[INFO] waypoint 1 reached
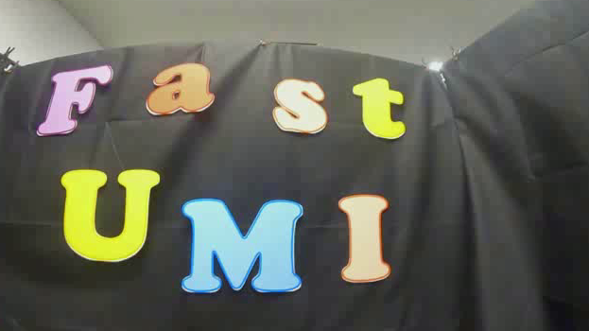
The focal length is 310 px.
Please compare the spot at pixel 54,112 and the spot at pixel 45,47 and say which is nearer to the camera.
spot at pixel 54,112
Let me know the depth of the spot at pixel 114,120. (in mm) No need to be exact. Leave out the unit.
940
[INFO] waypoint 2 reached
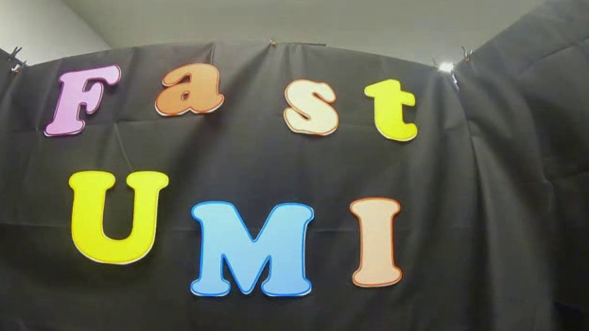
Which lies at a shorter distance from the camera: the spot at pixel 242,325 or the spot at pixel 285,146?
spot at pixel 242,325
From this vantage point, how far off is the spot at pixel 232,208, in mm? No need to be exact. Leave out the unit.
912
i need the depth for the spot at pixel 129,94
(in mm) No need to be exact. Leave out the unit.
993
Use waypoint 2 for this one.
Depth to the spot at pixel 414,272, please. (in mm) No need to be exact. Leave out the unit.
925
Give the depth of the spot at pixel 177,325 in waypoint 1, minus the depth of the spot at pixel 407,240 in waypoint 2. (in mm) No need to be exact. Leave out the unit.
-222
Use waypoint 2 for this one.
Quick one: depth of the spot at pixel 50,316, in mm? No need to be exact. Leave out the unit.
621
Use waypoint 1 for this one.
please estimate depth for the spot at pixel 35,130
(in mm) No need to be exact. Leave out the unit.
799
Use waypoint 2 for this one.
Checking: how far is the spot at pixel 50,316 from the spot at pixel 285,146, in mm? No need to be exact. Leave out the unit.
1039
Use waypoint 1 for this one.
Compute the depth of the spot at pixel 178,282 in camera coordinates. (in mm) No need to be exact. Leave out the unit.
803
